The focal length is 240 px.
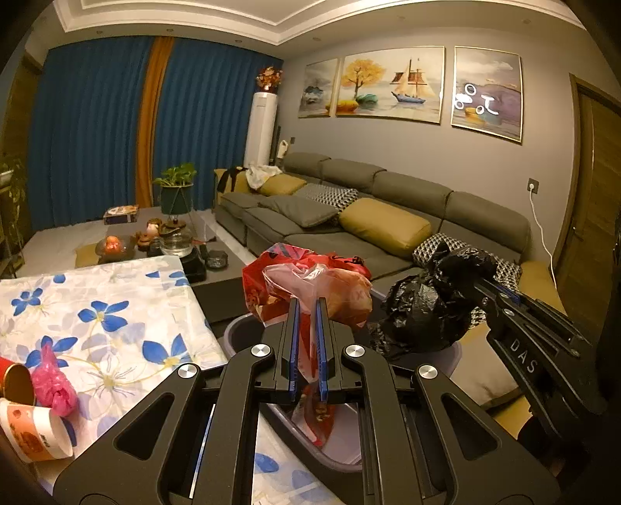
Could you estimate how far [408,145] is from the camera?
69.26 inches

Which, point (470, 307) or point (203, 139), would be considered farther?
point (203, 139)

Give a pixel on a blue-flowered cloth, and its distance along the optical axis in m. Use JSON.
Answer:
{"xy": [117, 310], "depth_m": 0.279}

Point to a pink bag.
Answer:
(55, 385)

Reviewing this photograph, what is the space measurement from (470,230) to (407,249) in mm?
499

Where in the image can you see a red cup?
(14, 381)

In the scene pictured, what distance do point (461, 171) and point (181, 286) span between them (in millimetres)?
1870

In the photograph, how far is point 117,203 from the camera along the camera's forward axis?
2256 millimetres

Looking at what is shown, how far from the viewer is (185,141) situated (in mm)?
2579

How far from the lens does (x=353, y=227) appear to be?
1669 millimetres

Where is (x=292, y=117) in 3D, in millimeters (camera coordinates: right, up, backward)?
(-215, 1764, -2869)

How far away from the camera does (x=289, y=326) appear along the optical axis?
3.58 inches

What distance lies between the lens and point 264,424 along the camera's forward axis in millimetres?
191

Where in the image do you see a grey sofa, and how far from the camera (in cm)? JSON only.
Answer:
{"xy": [348, 240], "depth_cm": 156.7}

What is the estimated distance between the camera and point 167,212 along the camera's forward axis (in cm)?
106.0

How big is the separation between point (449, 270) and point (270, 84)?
11.225 ft

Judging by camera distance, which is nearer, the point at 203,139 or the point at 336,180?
the point at 336,180

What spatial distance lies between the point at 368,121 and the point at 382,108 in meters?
0.203

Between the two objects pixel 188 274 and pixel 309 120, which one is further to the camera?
pixel 309 120

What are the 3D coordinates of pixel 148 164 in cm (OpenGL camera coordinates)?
(-201.1, 104.6, -235.3)

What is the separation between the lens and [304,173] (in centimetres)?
250.0

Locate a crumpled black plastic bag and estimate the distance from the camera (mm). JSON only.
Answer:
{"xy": [427, 307], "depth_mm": 159}

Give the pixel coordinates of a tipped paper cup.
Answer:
(35, 431)
